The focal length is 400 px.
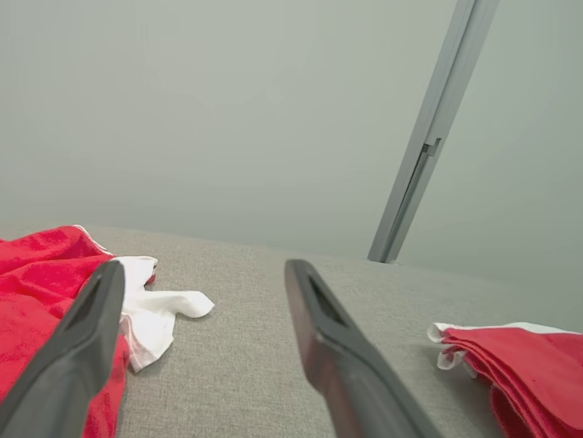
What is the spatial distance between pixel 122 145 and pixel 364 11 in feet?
1.544

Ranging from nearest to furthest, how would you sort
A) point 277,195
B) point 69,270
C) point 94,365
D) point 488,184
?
point 94,365
point 69,270
point 277,195
point 488,184

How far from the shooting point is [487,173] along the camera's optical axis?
0.866 metres

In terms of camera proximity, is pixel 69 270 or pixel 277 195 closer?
pixel 69 270

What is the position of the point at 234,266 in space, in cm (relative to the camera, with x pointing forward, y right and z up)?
(43.6, -6.2, -5.2)

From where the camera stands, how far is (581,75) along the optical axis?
819 millimetres

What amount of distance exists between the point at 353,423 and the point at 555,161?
956 millimetres

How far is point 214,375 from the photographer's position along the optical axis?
0.275 meters

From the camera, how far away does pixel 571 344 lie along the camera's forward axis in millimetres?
370

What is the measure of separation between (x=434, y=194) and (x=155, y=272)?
0.643 meters

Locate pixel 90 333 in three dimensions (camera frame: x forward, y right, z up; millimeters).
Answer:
(71, -39, -22)

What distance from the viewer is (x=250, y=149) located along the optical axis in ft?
2.481

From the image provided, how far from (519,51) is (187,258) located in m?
0.700

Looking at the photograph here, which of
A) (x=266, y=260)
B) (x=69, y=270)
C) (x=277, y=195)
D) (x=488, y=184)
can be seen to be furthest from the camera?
(x=488, y=184)

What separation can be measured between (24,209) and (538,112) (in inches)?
38.69

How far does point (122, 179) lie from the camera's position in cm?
73.2

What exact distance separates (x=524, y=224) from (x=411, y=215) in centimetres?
23.8

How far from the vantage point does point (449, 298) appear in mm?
483

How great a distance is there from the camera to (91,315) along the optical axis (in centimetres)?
7.6

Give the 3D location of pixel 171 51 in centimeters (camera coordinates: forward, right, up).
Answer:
(67.1, -20.2, 28.3)

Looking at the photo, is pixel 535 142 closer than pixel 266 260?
No

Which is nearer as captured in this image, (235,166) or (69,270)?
(69,270)

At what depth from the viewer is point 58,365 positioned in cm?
6.4
